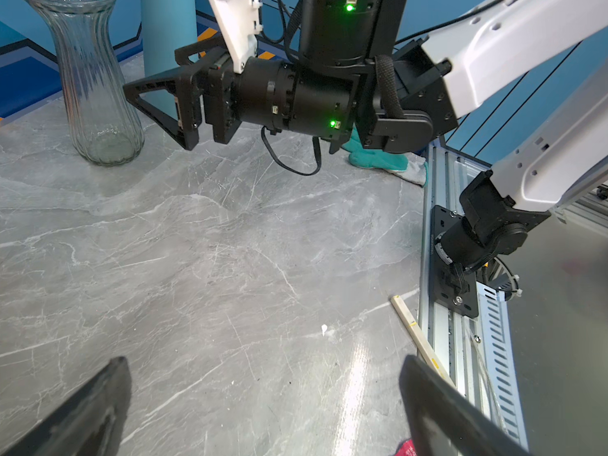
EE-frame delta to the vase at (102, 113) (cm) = left: 22.5, then up: 3.2, then forward: 34.8
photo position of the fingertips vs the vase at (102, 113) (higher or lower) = lower
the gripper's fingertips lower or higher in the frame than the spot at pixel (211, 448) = higher
